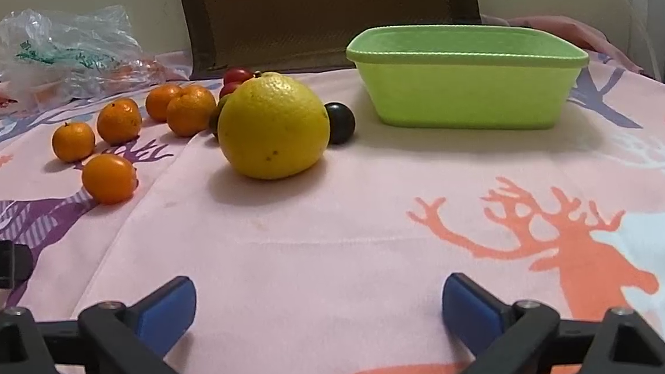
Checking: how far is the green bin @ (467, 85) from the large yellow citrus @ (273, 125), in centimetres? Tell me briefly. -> Close to 12.8 cm.
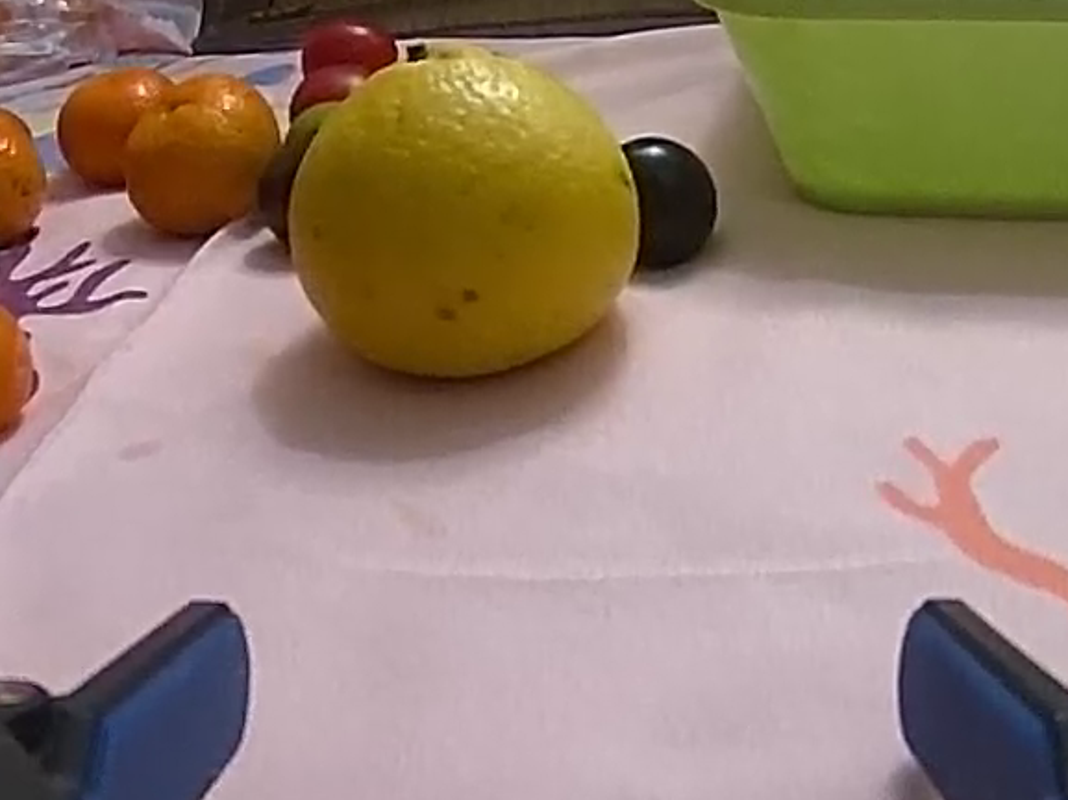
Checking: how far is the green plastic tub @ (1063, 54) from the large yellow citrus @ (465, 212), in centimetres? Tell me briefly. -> Close to 12.6 cm.
